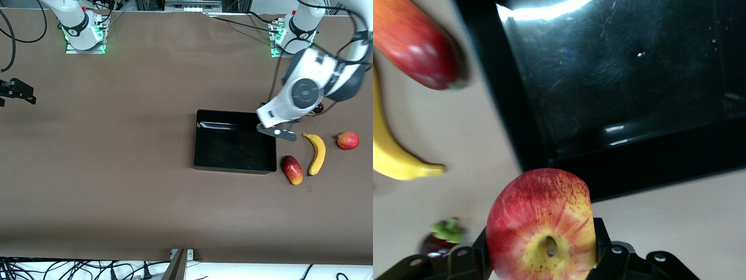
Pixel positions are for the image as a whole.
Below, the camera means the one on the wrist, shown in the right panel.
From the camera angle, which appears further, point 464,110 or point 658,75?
point 464,110

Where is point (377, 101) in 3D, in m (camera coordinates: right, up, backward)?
(-0.246, 0.055, -0.299)

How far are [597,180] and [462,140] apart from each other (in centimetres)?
20.2

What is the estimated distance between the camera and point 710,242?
15.47 inches

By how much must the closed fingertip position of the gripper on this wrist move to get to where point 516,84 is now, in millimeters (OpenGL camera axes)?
(-42, 129, -96)

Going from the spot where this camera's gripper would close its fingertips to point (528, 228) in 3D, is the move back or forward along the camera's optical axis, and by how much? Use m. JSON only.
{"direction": "back", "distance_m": 0.041}

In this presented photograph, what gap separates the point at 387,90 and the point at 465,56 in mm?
121

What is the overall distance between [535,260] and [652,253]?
0.205ft

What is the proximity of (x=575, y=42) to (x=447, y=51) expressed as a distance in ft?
0.472

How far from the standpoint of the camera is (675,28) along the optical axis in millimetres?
259

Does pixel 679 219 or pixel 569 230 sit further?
pixel 679 219

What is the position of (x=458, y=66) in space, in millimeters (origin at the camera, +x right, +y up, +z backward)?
(-119, 88, -259)

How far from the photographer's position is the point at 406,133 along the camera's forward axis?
1.065ft

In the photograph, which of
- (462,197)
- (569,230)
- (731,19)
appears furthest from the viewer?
(462,197)

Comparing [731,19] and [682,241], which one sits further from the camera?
[682,241]

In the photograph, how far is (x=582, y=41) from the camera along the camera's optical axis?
0.882 feet

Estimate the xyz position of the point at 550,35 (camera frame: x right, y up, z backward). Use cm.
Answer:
(-1.3, 12.6, -26.7)

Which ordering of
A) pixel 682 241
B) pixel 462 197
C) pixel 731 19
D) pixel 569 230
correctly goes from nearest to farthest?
pixel 569 230, pixel 731 19, pixel 462 197, pixel 682 241

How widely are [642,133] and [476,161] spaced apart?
246 mm

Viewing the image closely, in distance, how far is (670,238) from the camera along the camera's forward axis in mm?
392

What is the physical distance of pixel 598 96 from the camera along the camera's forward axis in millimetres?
294

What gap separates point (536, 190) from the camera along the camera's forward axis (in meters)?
0.135

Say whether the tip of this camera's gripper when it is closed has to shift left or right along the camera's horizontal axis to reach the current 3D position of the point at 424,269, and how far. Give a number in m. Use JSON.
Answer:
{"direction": "left", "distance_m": 0.052}

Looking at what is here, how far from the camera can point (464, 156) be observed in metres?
0.337

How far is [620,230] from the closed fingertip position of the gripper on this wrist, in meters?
0.265

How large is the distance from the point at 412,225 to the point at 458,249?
366 millimetres

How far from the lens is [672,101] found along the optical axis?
0.961 feet
